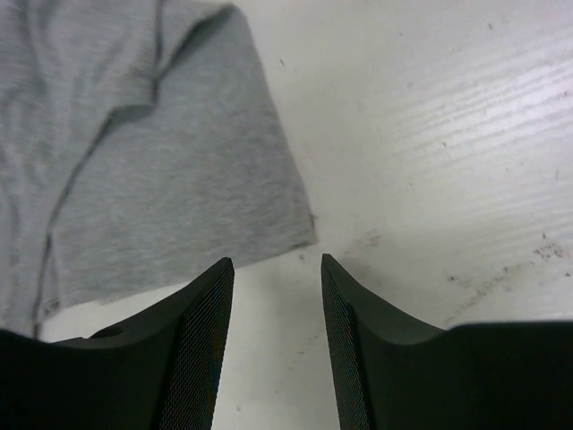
1. Determine if the end effector, advanced 200 mm along its pointing direction, would still be short of the grey fabric located at (148, 169).
(1) Yes
(2) No
(2) No
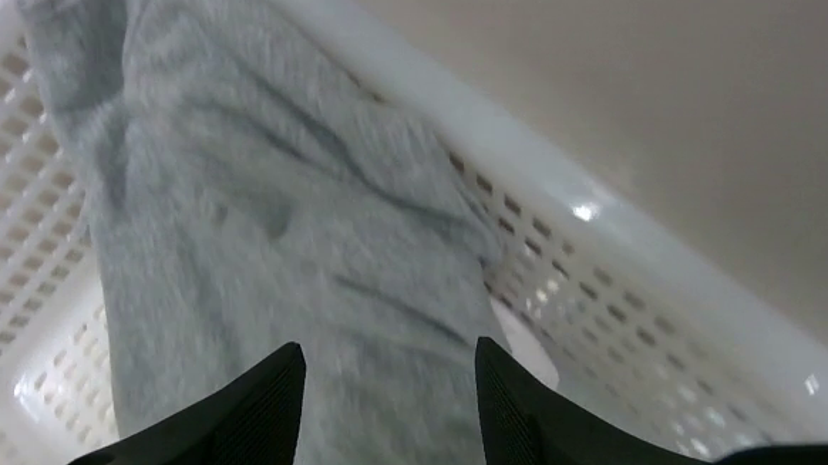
2. Determine if the end effector, advanced 100 mm along its pointing direction, would still be short of the grey fabric located at (215, 246).
(1) No
(2) Yes
(1) No
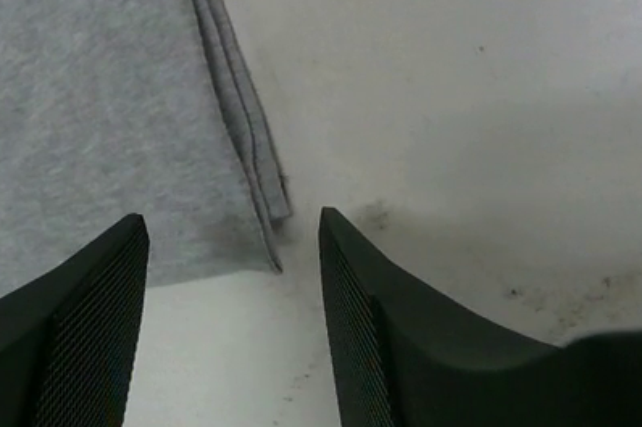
3. Determine if the end effector, advanced 200 mm along its pointing direction, would still be short of the grey fabric located at (21, 79).
(1) No
(2) Yes
(1) No
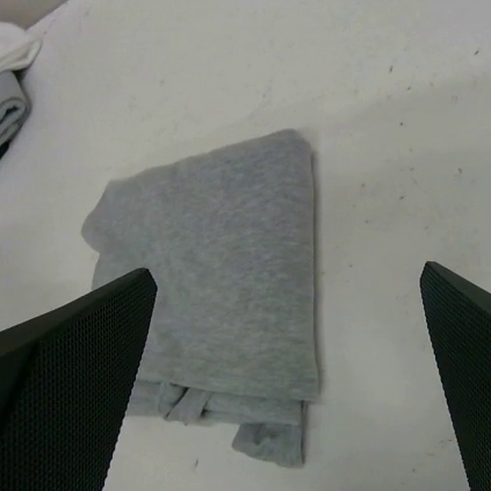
4. Determine if the end effector, advanced 200 mm along its pointing direction, would still be short of the grey fabric located at (218, 223).
(1) Yes
(2) No
(2) No
